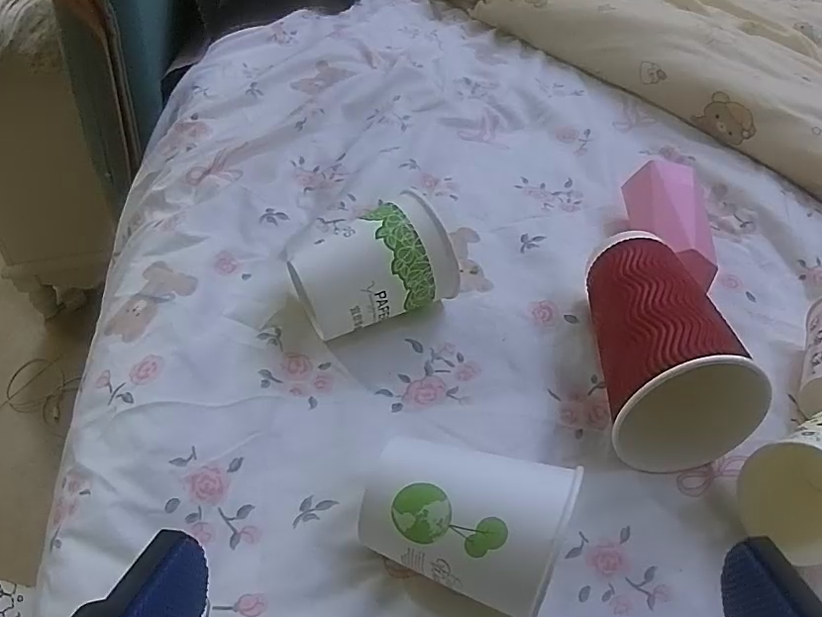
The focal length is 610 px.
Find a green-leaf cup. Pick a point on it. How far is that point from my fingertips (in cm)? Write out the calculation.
Where the fingertips would meet: at (461, 523), depth ≈ 13.1 cm
Green-leaf cup: at (375, 279), depth ≈ 32.5 cm
Forward = object depth - fingertip depth = 32.5 - 13.1 = 19.4 cm
Right of the fingertips ≈ -4.7 cm
Down from the fingertips ≈ -8.0 cm
Distance = √(forward² + right² + down²) = √(19.4² + (-4.7)² + (-8.0)²) = 21.5 cm
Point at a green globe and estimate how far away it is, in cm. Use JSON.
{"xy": [421, 513], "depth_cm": 23.4}
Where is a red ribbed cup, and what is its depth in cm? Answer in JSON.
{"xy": [667, 354], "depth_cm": 27.7}
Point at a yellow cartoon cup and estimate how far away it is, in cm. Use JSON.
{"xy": [811, 487], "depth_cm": 26.0}
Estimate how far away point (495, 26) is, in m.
0.706
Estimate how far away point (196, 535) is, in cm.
26.1
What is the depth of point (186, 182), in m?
0.417
